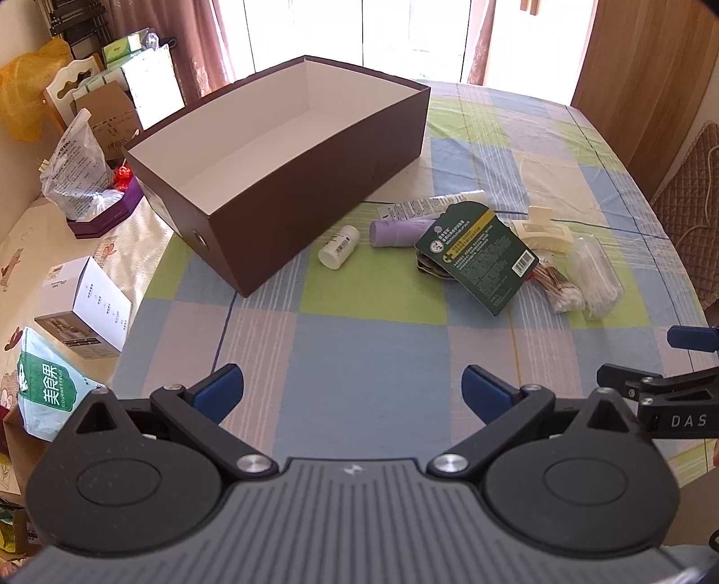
the box seen at (287, 179) depth estimate: 0.291 m
the point at (455, 422) distance from viewpoint: 0.264 m
nearer item, the point at (480, 290) vs the point at (402, 8): the point at (480, 290)
closest to lens, the point at (146, 146) or the point at (155, 55): the point at (146, 146)
range to the point at (278, 6): 1.334 m
the point at (204, 87) depth (from camera): 1.275 m
